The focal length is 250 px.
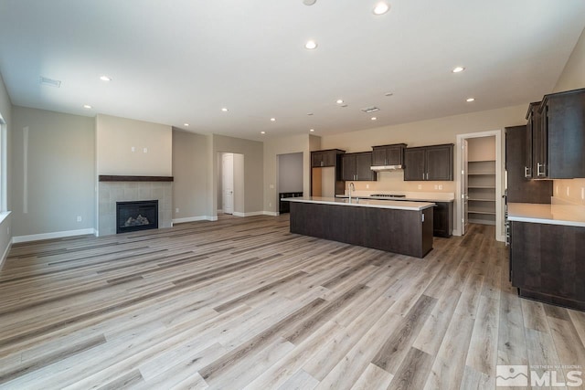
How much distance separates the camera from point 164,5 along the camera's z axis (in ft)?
7.34

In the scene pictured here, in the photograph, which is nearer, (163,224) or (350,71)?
(350,71)

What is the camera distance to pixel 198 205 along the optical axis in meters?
8.24

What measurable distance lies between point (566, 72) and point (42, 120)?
945 cm

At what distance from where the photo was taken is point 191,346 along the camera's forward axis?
6.15ft

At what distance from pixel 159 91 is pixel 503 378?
215 inches

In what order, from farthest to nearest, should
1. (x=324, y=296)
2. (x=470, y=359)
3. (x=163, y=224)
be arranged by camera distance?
(x=163, y=224), (x=324, y=296), (x=470, y=359)

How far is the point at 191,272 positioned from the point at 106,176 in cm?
416

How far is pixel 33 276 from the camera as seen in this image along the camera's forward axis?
3.31 metres

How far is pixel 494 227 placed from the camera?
6.75 metres

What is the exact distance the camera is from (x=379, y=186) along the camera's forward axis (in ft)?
23.6

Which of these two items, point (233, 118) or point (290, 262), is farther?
point (233, 118)

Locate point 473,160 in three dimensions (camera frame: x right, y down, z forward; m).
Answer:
(5.40, -1.03, 7.36)

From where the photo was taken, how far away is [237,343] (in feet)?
6.25

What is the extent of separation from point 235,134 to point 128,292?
20.8ft

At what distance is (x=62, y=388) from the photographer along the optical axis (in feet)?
4.90

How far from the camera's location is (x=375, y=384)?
4.94 ft

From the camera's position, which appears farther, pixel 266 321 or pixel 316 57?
pixel 316 57

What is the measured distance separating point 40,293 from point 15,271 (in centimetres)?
126

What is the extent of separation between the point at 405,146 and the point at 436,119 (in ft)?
3.06

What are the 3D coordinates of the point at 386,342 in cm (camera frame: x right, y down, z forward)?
(73, 114, 192)

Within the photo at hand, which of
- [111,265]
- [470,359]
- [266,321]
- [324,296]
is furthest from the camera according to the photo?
[111,265]

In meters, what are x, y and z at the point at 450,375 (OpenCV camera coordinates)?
(1.01, 1.16, 1.58)
